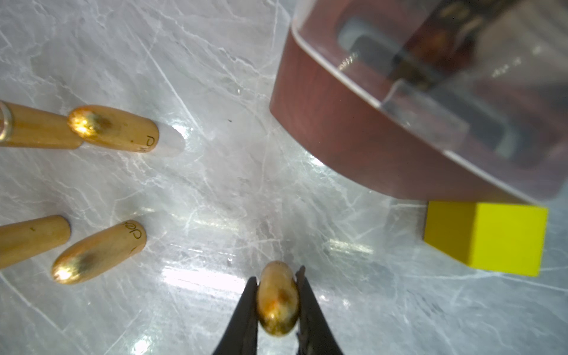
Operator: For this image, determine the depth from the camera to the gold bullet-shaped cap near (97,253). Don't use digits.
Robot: Nine centimetres
